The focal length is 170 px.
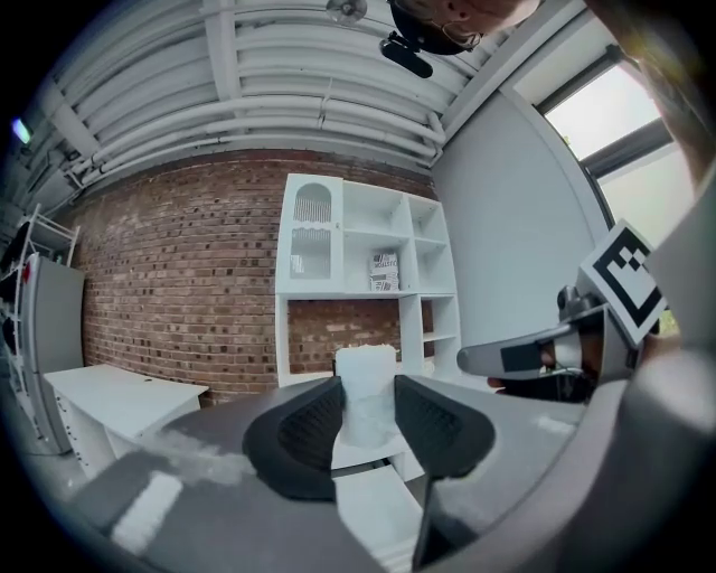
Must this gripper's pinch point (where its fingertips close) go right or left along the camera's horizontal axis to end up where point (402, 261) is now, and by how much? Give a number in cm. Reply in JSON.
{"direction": "right", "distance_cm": 23.9}

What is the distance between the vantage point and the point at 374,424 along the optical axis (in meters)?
0.096

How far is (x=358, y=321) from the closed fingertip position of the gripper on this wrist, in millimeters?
983

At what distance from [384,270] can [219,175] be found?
1475mm

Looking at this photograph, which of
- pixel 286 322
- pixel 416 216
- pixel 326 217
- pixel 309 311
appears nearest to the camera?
pixel 326 217

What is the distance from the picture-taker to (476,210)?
3.598 feet

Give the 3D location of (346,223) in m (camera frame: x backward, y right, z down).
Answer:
(-1.078, -0.102, -0.443)

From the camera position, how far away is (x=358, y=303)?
109.7 cm

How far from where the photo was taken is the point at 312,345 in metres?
0.978

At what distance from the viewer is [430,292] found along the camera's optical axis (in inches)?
35.49

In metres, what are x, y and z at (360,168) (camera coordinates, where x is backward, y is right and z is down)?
(-1.278, -0.006, -1.050)

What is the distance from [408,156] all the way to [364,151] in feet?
1.308

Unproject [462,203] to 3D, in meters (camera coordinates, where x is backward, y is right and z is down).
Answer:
(-1.206, 0.849, -0.729)

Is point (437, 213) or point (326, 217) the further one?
point (437, 213)

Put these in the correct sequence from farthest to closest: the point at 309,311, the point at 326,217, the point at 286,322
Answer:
the point at 309,311 > the point at 286,322 > the point at 326,217

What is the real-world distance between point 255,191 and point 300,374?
1.270m

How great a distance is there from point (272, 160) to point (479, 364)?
5.500ft

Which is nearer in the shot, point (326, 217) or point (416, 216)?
point (326, 217)

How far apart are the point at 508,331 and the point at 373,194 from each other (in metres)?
1.254

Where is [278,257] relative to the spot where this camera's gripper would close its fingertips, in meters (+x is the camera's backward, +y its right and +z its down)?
(-0.584, -0.376, -0.193)

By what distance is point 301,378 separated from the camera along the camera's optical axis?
2.807 feet

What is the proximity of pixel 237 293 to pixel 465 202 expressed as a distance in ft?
5.916

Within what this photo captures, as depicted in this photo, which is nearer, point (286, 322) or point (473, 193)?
point (286, 322)

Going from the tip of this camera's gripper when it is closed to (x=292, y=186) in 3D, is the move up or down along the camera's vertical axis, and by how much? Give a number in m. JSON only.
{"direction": "up", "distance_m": 0.588}

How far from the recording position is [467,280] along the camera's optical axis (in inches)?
48.49

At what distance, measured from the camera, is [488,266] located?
1.048 metres

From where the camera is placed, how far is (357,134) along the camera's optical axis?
1.028 m
